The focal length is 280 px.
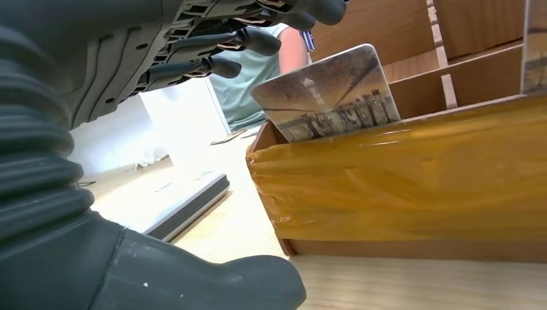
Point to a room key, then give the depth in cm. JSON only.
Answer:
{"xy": [326, 92], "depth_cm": 11.0}

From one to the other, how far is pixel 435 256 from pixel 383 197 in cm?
3.9

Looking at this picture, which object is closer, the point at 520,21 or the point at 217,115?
the point at 520,21

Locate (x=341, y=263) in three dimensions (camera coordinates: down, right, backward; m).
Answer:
(0.057, 0.036, -0.150)

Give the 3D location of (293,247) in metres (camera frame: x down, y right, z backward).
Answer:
(0.054, 0.011, -0.167)

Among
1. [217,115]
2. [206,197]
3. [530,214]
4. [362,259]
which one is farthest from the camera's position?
[217,115]

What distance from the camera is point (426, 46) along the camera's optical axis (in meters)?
0.216

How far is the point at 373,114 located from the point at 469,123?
33 mm

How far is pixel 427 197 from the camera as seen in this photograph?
11.5cm

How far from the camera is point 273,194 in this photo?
0.153m

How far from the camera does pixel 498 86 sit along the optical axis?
11.5 cm

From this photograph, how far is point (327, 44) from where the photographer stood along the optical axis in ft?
0.801

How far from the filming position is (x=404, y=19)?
0.702 ft

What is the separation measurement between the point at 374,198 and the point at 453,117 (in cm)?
4.6

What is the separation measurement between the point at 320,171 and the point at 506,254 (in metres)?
0.084

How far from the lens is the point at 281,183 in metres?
0.146

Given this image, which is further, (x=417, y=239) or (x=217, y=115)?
(x=217, y=115)

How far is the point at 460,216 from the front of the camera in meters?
0.113
